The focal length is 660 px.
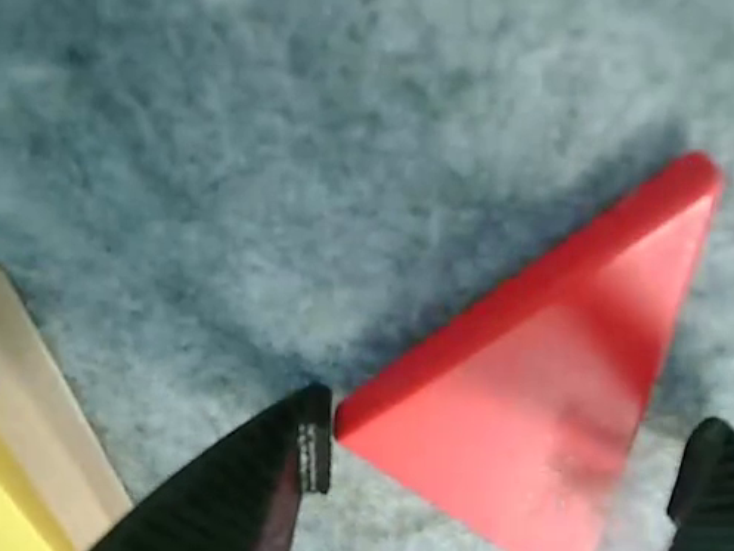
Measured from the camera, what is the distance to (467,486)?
0.114 m

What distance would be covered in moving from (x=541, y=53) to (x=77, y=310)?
78 millimetres

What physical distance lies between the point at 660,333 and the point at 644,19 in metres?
0.041

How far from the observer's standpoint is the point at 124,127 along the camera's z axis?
87 millimetres

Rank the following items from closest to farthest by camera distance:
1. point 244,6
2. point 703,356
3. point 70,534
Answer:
point 244,6, point 703,356, point 70,534

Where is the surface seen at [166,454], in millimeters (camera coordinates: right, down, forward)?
(-38, 34, 126)

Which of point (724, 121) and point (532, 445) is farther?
point (532, 445)

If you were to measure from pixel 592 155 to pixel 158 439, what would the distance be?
90mm

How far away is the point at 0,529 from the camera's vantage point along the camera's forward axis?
12.6 cm

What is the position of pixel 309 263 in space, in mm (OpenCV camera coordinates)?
(-8, -2, 98)

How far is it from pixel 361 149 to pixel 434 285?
2.4 centimetres

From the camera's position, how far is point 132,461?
5.03 inches

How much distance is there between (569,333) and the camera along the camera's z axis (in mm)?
93

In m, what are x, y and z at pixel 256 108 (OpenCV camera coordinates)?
(-0.014, -0.021, 0.085)

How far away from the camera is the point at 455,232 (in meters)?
0.094

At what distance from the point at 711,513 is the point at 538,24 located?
67mm

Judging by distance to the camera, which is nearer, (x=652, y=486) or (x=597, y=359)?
(x=597, y=359)

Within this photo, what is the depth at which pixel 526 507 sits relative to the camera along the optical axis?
11.9 cm

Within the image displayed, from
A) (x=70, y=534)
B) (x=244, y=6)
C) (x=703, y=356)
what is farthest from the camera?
(x=70, y=534)

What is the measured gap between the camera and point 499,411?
0.103m

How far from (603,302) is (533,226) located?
0.014 m

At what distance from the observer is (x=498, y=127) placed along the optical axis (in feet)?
0.276

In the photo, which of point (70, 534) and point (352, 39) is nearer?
point (352, 39)
